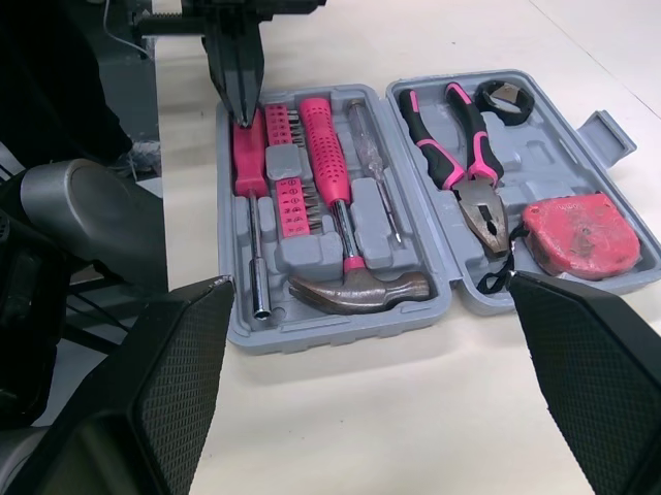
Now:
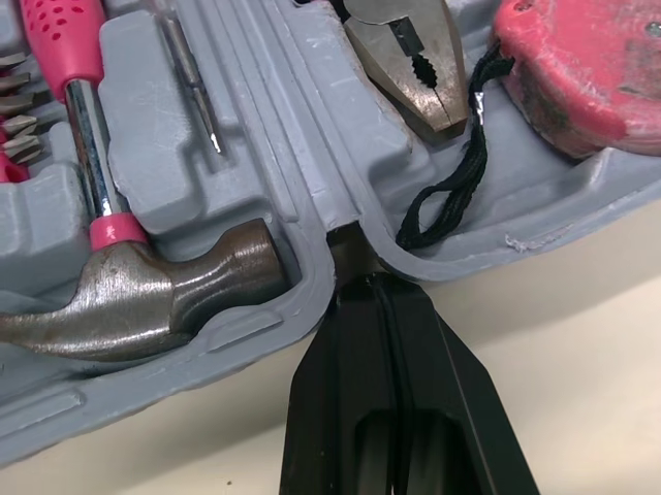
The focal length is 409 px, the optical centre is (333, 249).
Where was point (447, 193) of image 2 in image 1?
[497, 278]
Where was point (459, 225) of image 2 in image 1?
[501, 290]
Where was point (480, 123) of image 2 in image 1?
[512, 253]
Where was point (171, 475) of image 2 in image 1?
[367, 369]
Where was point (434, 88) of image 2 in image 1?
[495, 235]
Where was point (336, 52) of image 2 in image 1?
[455, 212]
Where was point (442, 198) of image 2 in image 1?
[494, 279]
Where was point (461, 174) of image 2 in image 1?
[503, 271]
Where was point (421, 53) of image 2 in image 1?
[491, 220]
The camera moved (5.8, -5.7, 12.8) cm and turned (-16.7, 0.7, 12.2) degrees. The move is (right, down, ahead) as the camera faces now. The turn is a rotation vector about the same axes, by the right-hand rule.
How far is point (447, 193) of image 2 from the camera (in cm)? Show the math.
In image 1: (497, 278)
Lens distortion: small
Without the rotation = (497, 278) rotated by (16.7, -0.7, -12.2) degrees = (486, 122)
Parallax in y = 122 - 193 = -71 px
Pixels from centre = 122 - 249 = -127 px
Depth = (focal length × move down - pixels from centre × move ahead) / parallax = (409 × (-5.7) - (-127) × 12.8) / (-71) = (-2331.3 - (-1625.6)) / (-71) = -705.7 / (-71) = 9.9 cm
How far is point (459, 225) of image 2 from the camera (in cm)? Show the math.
In image 1: (501, 290)
Lens distortion: small
Without the rotation = (501, 290) rotated by (16.7, -0.7, -12.2) degrees = (492, 134)
Parallax in y = 134 - 225 = -91 px
Pixels from centre = 134 - 249 = -115 px
Depth = (focal length × move down - pixels from centre × move ahead) / parallax = (409 × (-5.7) - (-115) × 12.8) / (-91) = (-2331.3 - (-1472)) / (-91) = -859.3 / (-91) = 9.4 cm
